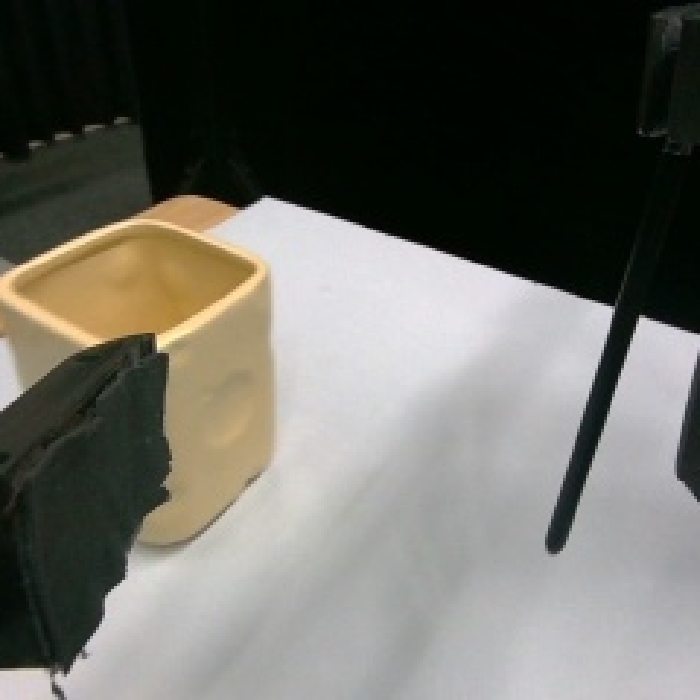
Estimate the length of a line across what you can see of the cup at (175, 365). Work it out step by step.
Physical size: about 12.7 cm
Edge pixels: (79, 236), (255, 473)
Size in pixels = sqrt((255 - 79)^2 + (473 - 236)^2) = 295 px
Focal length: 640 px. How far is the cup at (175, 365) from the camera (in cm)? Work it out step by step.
Distance from the camera = focal length * physical size / size in pixels = 640 * 12.7 / 295 = 27.6 cm
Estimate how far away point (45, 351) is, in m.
0.23
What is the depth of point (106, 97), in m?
2.30
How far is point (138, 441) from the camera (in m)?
0.09
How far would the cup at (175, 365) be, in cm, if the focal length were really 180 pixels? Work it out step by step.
Distance from the camera = focal length * physical size / size in pixels = 180 * 12.7 / 295 = 7.7 cm
